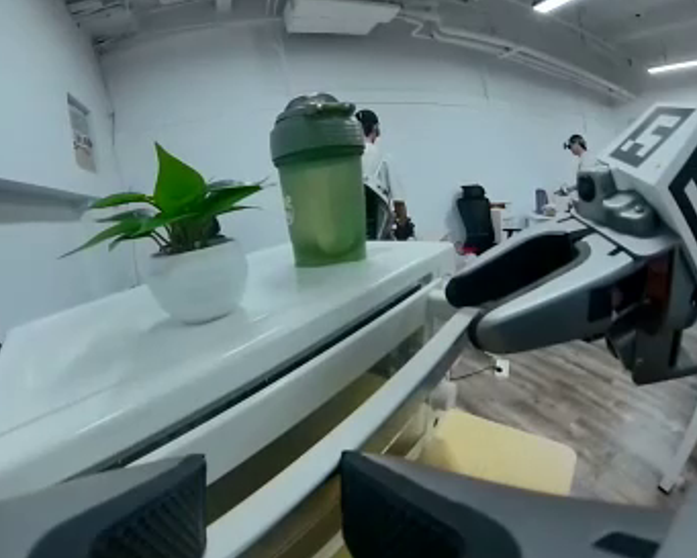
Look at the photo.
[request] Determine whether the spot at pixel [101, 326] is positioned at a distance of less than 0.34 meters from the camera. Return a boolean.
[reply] true
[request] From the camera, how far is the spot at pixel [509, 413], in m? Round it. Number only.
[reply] 1.4
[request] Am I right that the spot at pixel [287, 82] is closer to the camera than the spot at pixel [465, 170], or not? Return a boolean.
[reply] true
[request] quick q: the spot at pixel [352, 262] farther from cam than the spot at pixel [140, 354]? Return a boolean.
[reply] true
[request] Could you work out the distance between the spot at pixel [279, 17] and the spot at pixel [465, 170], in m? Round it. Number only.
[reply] 2.7
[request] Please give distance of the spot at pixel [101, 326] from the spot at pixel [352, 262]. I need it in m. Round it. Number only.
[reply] 0.2
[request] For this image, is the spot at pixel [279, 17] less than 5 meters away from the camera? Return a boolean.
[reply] true
